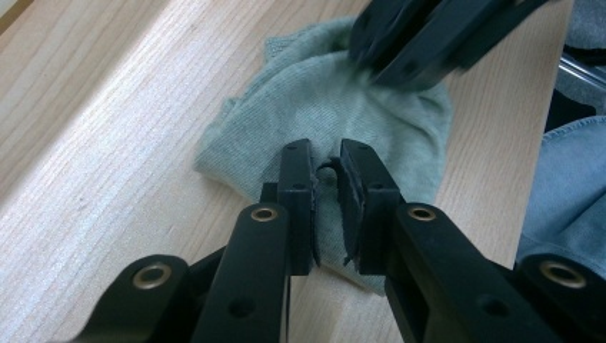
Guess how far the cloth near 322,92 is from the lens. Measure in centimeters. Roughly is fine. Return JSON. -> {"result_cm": 11}
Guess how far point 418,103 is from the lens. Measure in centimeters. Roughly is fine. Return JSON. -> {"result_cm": 11}
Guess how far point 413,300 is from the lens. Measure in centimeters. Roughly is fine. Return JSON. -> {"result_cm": 7}
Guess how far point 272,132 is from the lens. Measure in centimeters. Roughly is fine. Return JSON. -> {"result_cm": 10}
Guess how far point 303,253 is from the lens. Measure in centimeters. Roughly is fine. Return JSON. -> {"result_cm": 8}
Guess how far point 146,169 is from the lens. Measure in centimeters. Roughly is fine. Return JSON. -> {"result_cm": 11}
